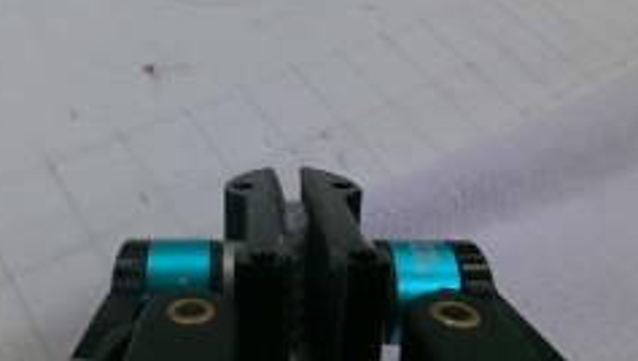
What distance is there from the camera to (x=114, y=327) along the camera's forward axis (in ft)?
0.240

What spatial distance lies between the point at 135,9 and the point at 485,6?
0.133 m

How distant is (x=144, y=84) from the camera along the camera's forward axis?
0.159m

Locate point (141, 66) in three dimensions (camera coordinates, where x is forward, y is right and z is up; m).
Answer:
(0.164, -0.051, 0.033)

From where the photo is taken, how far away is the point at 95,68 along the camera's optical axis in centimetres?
15.7

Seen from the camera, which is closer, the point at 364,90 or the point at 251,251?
the point at 251,251

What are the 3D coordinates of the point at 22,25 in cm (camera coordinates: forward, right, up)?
(15.9, -8.6, 4.5)

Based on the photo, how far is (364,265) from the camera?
0.079m

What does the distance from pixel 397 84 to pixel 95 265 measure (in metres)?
0.111

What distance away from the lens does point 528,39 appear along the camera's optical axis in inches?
9.00

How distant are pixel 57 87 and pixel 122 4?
0.041 m

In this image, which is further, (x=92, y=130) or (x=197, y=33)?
(x=197, y=33)

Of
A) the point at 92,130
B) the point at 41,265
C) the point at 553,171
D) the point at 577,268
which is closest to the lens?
the point at 41,265

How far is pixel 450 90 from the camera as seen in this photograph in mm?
197

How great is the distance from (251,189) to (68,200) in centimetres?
5.8

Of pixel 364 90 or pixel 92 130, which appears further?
pixel 364 90

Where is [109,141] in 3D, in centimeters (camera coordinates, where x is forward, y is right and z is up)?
(14.4, -5.4, 1.0)

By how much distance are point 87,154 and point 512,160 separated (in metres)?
0.124

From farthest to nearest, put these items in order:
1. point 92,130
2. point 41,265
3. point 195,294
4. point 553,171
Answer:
1. point 553,171
2. point 92,130
3. point 41,265
4. point 195,294

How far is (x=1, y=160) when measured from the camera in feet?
0.431

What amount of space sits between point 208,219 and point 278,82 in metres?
0.055

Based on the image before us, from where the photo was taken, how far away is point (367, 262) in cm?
8.1

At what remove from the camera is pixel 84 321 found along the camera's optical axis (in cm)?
11.5
